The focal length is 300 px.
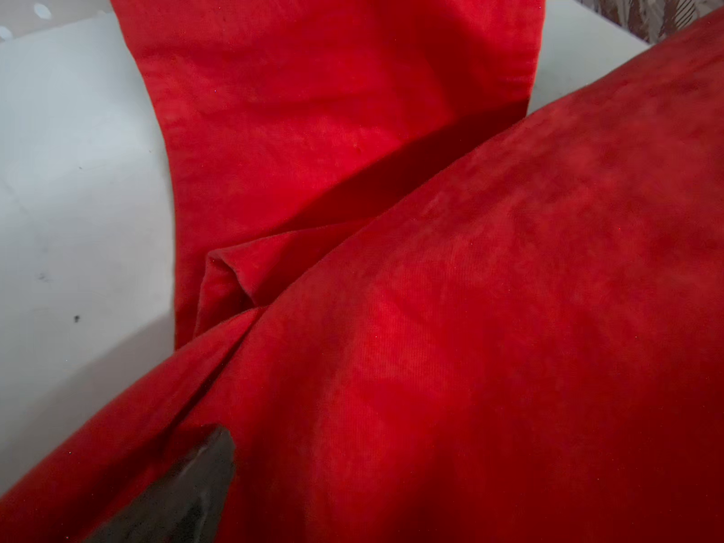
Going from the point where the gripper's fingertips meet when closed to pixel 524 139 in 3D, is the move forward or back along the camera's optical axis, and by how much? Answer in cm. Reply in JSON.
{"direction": "forward", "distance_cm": 2.2}

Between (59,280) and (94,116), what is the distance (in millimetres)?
102

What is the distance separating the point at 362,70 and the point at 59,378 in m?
0.189

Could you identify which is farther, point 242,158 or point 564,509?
point 242,158

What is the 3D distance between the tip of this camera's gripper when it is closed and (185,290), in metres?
0.112

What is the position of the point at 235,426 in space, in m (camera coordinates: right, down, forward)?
(-0.039, 0.045, 0.098)

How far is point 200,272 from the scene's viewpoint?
0.154 metres

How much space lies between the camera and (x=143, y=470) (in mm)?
98

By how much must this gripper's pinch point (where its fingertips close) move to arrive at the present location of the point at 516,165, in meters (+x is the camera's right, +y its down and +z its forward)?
(0.053, -0.086, 0.015)

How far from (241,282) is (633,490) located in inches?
5.29

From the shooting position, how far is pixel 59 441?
12.3cm

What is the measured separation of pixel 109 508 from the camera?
9.4cm

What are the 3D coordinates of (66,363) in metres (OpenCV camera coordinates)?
(-0.122, 0.035, 0.135)

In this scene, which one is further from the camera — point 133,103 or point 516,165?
point 133,103

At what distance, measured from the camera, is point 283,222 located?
168 mm

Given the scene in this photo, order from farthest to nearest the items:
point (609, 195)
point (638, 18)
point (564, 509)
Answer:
1. point (638, 18)
2. point (609, 195)
3. point (564, 509)

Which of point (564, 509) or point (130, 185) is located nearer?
point (564, 509)

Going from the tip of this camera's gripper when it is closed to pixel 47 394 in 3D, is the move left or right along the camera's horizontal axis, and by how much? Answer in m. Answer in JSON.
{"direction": "left", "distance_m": 0.129}

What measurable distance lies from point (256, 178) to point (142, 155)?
0.225 ft

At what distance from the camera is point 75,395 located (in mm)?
130

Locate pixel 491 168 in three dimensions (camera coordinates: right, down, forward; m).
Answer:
(0.050, -0.037, 0.114)

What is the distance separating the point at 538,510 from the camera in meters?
0.067

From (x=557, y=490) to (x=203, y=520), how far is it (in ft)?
0.293

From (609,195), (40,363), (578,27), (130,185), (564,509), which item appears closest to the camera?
(564,509)

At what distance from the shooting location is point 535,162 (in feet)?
0.354

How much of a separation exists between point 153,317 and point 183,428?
0.065 m

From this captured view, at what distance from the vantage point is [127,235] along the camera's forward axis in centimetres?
16.1
